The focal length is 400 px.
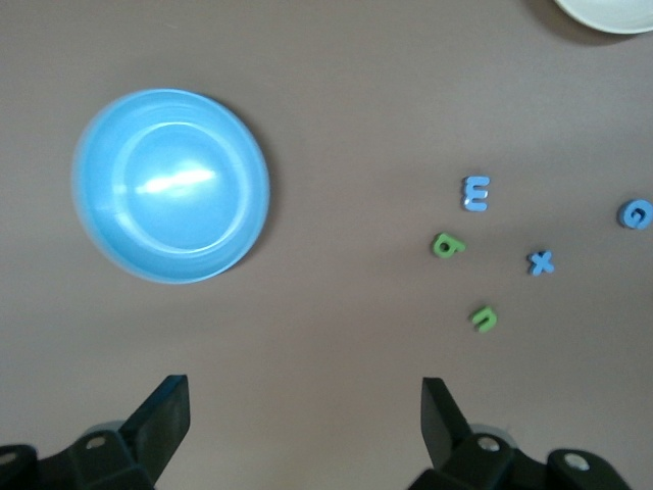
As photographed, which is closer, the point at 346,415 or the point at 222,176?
the point at 222,176

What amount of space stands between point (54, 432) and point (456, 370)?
1.639 feet

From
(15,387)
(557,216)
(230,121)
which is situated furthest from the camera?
(15,387)

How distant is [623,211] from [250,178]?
40.4cm

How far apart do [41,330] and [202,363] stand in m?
0.19

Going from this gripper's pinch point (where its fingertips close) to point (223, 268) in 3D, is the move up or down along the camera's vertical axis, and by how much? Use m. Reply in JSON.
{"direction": "up", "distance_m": 0.041}

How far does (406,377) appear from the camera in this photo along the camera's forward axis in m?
0.47

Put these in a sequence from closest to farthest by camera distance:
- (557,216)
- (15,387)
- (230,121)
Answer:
(230,121)
(557,216)
(15,387)

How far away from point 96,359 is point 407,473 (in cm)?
40.7

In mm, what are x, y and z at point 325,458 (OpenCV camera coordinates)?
(-5, 262, 491)

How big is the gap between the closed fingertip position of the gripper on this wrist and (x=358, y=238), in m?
0.29

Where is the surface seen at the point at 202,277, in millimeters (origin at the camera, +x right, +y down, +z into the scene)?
(-136, 30, 423)

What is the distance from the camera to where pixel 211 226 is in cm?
43.2

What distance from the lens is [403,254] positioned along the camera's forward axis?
0.44m

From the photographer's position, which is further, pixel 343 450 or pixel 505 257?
pixel 343 450

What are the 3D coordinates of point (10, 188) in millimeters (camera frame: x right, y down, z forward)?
(-351, -67, 432)

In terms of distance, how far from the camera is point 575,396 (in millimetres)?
476

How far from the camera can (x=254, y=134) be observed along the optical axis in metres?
0.42

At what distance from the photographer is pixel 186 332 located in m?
0.46

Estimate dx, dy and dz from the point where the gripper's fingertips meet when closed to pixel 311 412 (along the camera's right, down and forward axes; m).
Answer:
(-0.012, 0.137, 0.315)

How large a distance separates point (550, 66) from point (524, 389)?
14.33 inches

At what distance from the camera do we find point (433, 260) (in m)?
0.45

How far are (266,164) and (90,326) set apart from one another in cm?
28.2

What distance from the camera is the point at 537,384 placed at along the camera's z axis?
0.47 m

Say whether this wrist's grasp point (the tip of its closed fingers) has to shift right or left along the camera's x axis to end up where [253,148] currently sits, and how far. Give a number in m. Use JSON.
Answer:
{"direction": "left", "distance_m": 0.067}

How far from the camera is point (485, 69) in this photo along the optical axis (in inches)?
15.96
